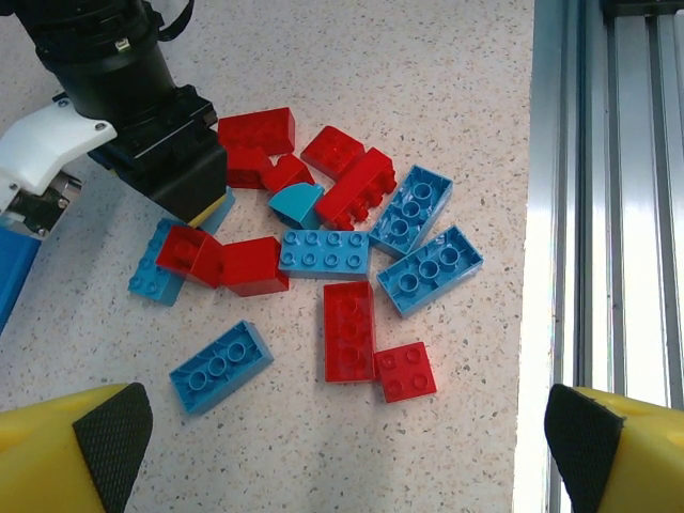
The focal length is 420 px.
the light blue brick at pixel column 312, row 253 depth value: 292 mm
the blue lego at pixel column 238, row 355 depth value: 287 mm
the blue lego at pixel column 238, row 355 span across: 35 mm
straight-line distance the light blue brick at pixel column 312, row 253 to the blue lego at pixel column 238, row 355: 87 mm
the light blue brick at pixel column 312, row 253 physical width: 34 mm
longest side of the blue lego at pixel column 238, row 355: 67 mm
